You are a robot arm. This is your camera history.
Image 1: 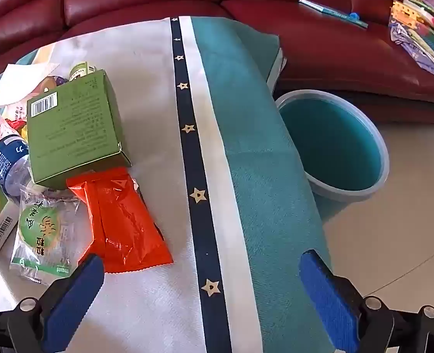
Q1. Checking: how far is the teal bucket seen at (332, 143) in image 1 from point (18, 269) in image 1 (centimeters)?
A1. roughly 59.3 centimetres

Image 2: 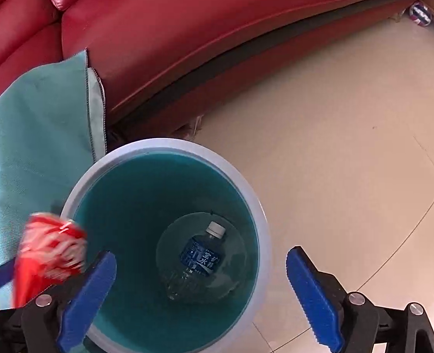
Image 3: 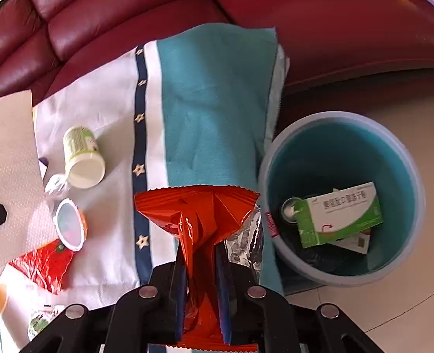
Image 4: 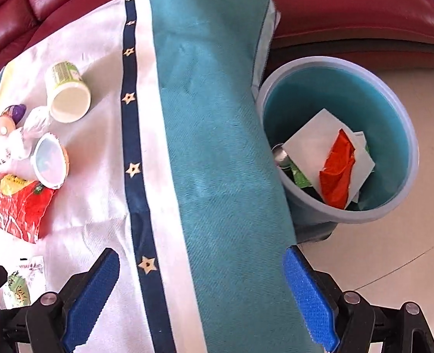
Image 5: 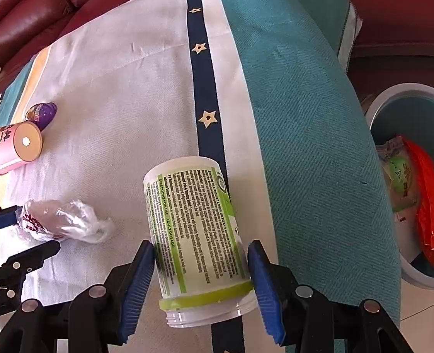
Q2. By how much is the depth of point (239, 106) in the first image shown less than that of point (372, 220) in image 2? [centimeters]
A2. 25.9 centimetres

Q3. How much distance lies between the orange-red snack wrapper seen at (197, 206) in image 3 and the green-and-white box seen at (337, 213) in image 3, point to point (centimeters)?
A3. roughly 29.2 centimetres

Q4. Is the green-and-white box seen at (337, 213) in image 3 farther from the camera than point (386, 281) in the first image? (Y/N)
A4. N

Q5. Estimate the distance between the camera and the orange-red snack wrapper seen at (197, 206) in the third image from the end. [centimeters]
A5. roughly 11.4 centimetres

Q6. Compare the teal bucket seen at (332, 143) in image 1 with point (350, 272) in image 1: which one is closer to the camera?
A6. the teal bucket seen at (332, 143) in image 1

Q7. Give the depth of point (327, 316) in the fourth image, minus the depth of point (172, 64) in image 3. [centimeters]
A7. -30.4 centimetres

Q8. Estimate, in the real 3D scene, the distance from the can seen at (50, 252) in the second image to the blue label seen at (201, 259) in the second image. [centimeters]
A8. roughly 26.1 centimetres

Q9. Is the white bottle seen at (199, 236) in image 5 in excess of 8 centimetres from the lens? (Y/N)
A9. Y

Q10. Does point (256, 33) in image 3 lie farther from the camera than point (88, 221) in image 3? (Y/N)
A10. Y

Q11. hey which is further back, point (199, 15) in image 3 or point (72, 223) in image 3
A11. point (199, 15) in image 3

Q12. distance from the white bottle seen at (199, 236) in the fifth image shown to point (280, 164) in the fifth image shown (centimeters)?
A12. roughly 8.1 centimetres

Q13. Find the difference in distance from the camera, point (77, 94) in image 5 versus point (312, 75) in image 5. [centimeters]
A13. roughly 8.7 centimetres

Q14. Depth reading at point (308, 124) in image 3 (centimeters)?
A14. roughly 31.6 centimetres

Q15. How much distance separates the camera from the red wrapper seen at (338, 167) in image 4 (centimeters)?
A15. roughly 29.8 centimetres

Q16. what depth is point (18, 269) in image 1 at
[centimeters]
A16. roughly 17.0 centimetres

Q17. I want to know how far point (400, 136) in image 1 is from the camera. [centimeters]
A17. roughly 99.5 centimetres

